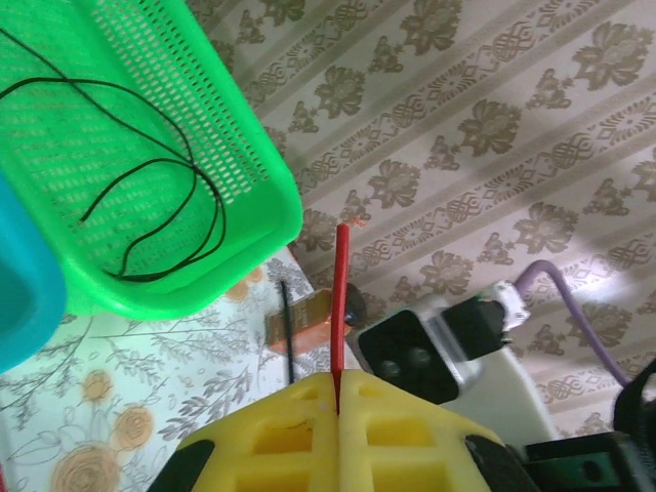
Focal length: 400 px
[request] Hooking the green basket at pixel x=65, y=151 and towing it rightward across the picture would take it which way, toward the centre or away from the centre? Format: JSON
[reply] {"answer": "toward the centre"}
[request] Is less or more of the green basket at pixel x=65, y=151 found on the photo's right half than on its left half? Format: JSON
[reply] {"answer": "less"}
